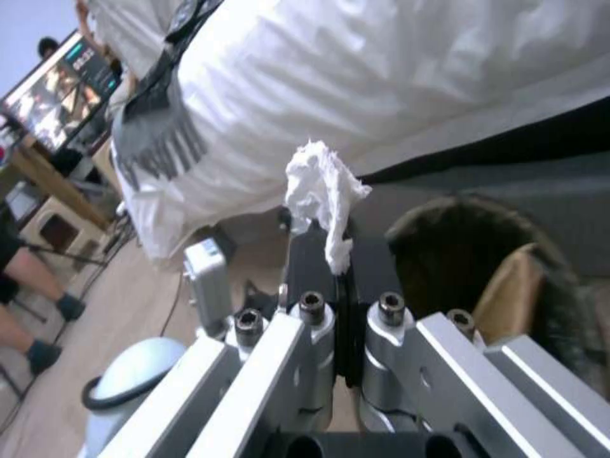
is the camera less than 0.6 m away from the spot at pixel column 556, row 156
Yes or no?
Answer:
yes
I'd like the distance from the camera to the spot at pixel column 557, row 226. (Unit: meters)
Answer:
About 0.446 m from the camera.
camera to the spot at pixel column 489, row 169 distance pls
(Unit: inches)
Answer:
18.8 in, roughly.
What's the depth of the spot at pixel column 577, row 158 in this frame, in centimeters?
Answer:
About 40.2 cm.
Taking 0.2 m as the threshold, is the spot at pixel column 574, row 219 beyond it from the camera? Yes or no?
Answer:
yes
